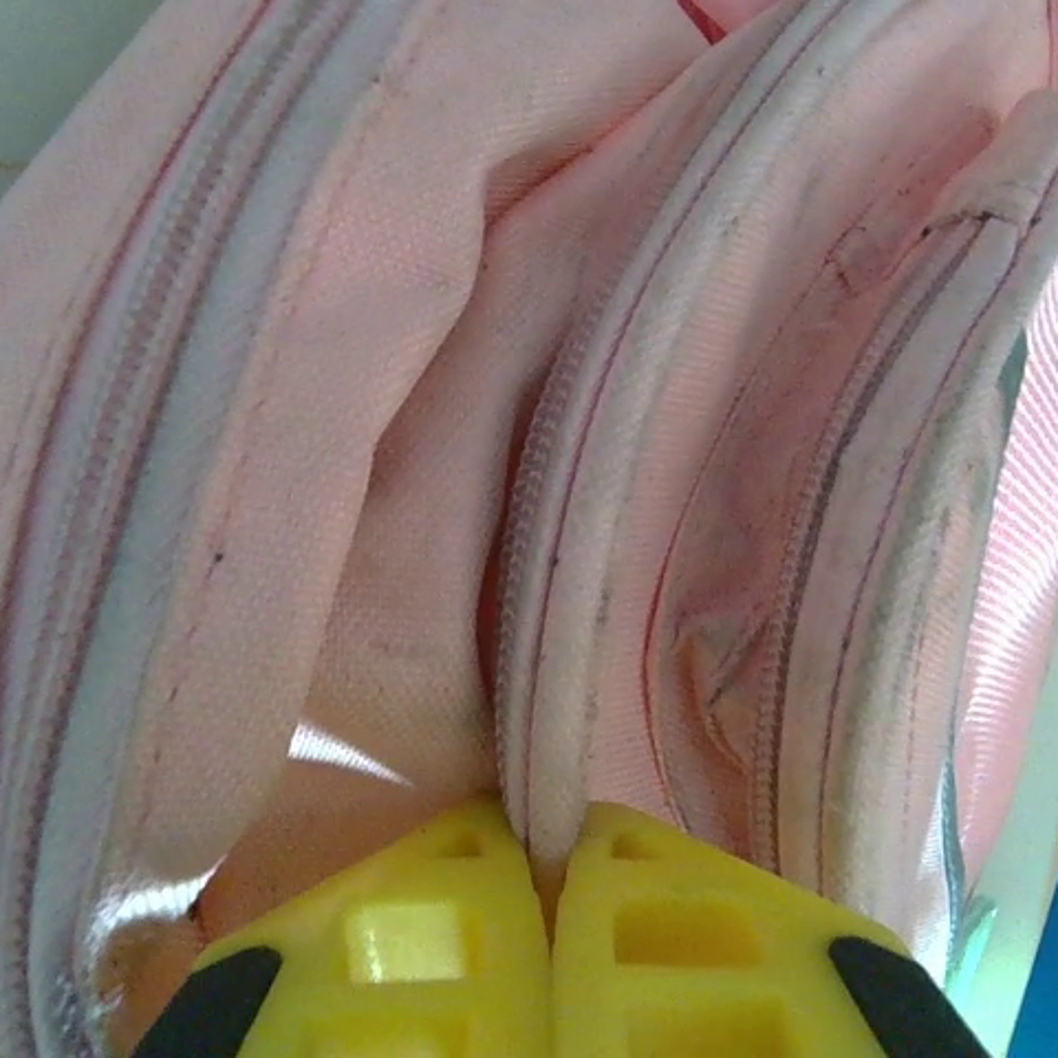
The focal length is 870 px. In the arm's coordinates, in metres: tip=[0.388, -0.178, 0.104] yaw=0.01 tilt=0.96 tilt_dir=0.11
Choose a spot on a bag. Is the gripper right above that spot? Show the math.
Bag: pixel (567, 406)
Where the gripper would land: (457, 802)
Error right in the image ≈ 0.007 m
Error up in the image ≈ 0.047 m
Image right, in the arm's axes = (cos(yaw), sin(yaw)) = (cos(0.01), sin(0.01)) = (1.000, 0.010)
Image up, in the arm's axes = (-sin(yaw), cos(yaw)) = (-0.010, 1.000)
Move = error right × image right + error up × image up = 0.007 × (1.000, 0.010) + 0.047 × (-0.010, 1.000) = (0.007, 0.047) m
Target = tip + move = (0.388, -0.178) + (0.007, 0.047) = (0.395, -0.131) m
Length of the move = √(0.007² + 0.047²) = 0.048 m
Lined up (within 0.02 m)? 0.048 ≥ 0.02, so no
